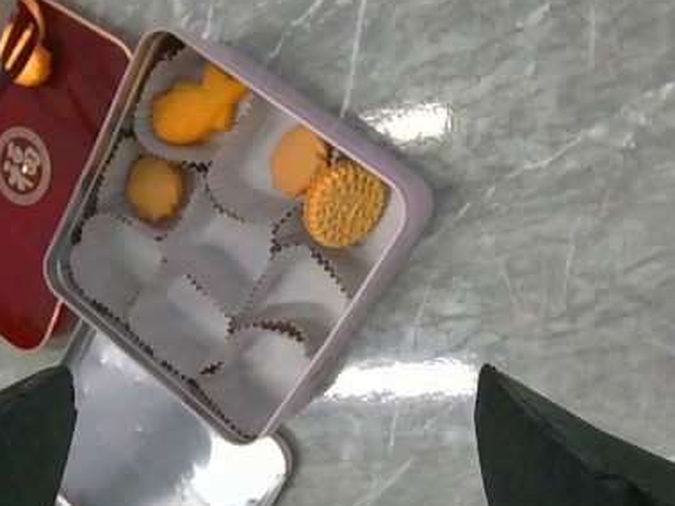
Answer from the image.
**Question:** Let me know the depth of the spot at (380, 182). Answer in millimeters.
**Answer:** The camera is 386 mm from the spot at (380, 182).

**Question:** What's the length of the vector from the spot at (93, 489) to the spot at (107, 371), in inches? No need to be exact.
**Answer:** About 4 in, straight-line.

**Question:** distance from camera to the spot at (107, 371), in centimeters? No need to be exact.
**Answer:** The depth is 50 cm.

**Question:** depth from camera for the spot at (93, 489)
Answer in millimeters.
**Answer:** Estimated at 519 mm.

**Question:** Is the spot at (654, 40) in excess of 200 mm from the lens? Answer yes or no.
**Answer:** yes

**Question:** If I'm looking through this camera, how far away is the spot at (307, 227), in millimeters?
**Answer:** 384 mm or so.

